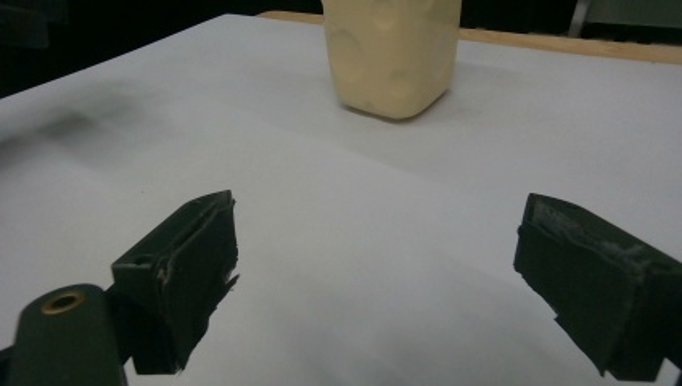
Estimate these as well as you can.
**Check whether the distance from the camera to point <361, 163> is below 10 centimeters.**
no

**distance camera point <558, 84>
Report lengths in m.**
0.288 meters

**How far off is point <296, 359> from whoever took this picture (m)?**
0.149 meters

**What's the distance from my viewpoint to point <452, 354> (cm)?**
14.2 centimeters

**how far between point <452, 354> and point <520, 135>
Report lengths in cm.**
16.8 centimeters

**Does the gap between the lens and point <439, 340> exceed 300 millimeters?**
no

